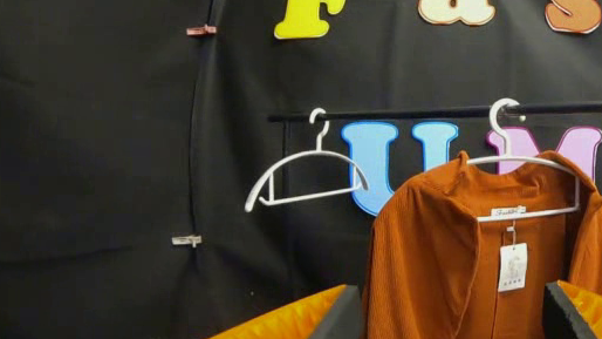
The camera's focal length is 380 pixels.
- less depth (the surface at (219, 325) vs the surface at (515, 73)): surface at (515, 73)
- distance camera to the surface at (284, 17) (metres): 1.21
- estimated 3D distance, the surface at (515, 73) to the surface at (219, 325) (metres): 1.44
- the surface at (601, 13) z-depth (metres): 0.77
- the surface at (216, 107) camera range (metres): 1.30
